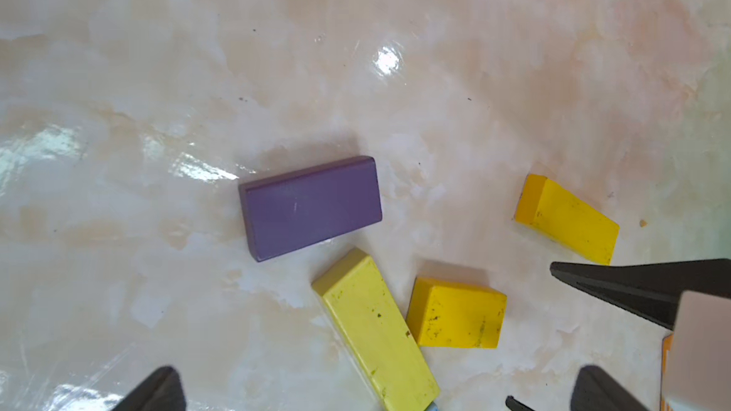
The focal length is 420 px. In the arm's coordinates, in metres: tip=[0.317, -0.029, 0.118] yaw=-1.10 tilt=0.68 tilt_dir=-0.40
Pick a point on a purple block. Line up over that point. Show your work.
Purple block: pixel (307, 206)
Where the gripper would land: (257, 260)
Gap right in the picture ≈ 0.017 m
Gap up in the picture ≈ 0.023 m
Picture right, in the arm's axes = (cos(yaw), sin(yaw)) = (cos(-1.10), sin(-1.10)) = (0.454, -0.891)
Picture up, in the arm's axes = (-sin(yaw), cos(yaw)) = (0.891, 0.454)
Move = gap right × picture right + gap up × picture up = 0.017 × (0.454, -0.891) + 0.023 × (0.891, 0.454) = (0.028, -0.005) m
Goal = tip + move = (0.317, -0.029) + (0.028, -0.005) = (0.345, -0.034) m
Distance to move = √(0.028² + (-0.005)²) = 0.028 m
Lined up before moving (within 0.02 m)? 0.028 ≥ 0.02, so no
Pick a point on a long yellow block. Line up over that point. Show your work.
Long yellow block: pixel (353, 289)
Where the gripper would land: (257, 260)
Gap right in the picture ≈ 0.040 m
Gap up in the picture ≈ -0.016 m
Picture right, in the arm's axes = (cos(yaw), sin(yaw)) = (cos(-1.10), sin(-1.10)) = (0.454, -0.891)
Picture up, in the arm's axes = (-sin(yaw), cos(yaw)) = (0.891, 0.454)
Move = gap right × picture right + gap up × picture up = 0.040 × (0.454, -0.891) + (-0.016) × (0.891, 0.454) = (0.004, -0.043) m
Goal = tip + move = (0.317, -0.029) + (0.004, -0.043) = (0.321, -0.072) m
Distance to move = √(0.004² + (-0.043)²) = 0.043 m
Lined up before moving (within 0.02 m)? 0.043 ≥ 0.02, so no
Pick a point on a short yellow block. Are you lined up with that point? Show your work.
Short yellow block: pixel (458, 313)
Where the gripper would land: (257, 260)
Gap right in the picture ≈ 0.105 m
Gap up in the picture ≈ -0.042 m
Picture right, in the arm's axes = (cos(yaw), sin(yaw)) = (cos(-1.10), sin(-1.10)) = (0.454, -0.891)
Picture up, in the arm's axes = (-sin(yaw), cos(yaw)) = (0.891, 0.454)
Move = gap right × picture right + gap up × picture up = 0.105 × (0.454, -0.891) + (-0.042) × (0.891, 0.454) = (0.010, -0.113) m
Goal = tip + move = (0.317, -0.029) + (0.010, -0.113) = (0.327, -0.142) m
Distance to move = √(0.010² + (-0.113)²) = 0.113 m
Lined up (within 0.02 m)? 0.113 ≥ 0.02, so no
